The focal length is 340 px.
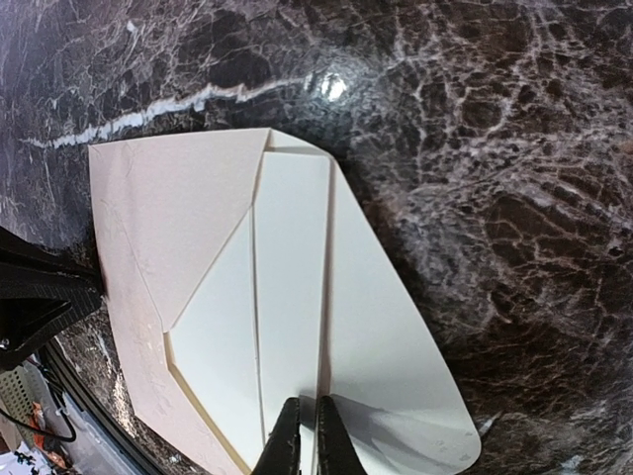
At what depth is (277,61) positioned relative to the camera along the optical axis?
0.078m

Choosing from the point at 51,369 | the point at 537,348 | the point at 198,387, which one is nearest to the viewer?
the point at 537,348

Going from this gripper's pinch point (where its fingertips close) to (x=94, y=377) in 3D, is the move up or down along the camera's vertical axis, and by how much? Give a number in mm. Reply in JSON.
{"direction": "down", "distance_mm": 51}

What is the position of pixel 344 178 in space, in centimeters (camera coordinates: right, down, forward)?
(0.8, -1.3, 7.6)

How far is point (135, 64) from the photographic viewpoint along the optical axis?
0.107m

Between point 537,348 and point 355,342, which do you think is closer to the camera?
point 537,348

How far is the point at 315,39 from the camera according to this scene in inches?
2.82

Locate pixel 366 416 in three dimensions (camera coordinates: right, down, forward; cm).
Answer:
(1.7, 5.0, 8.6)

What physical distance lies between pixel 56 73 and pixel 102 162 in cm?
8.8

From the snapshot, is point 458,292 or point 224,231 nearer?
point 458,292

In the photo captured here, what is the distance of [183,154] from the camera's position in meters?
0.100

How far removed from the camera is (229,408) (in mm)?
118

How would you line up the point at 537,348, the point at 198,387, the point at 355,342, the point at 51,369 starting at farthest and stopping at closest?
1. the point at 51,369
2. the point at 198,387
3. the point at 355,342
4. the point at 537,348

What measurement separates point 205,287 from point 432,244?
2.86 inches

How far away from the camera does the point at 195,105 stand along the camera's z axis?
0.311ft

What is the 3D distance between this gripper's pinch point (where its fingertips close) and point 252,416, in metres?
0.030

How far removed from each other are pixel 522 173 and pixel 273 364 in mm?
85

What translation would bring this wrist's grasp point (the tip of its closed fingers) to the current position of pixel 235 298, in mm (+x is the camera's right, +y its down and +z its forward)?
(-22, -34, 7)

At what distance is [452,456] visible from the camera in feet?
0.248

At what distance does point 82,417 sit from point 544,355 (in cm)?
37.5

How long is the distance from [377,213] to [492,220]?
0.083ft

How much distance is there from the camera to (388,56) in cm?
6.5

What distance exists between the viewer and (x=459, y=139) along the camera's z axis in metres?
0.062

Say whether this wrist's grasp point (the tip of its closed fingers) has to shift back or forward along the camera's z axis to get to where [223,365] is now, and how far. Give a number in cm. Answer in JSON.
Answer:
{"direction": "forward", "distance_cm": 1.9}

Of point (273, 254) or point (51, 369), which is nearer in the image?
point (273, 254)

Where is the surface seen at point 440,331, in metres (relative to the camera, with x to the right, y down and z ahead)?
(0.031, 0.021, 0.072)

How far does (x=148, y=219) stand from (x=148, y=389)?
0.315 feet
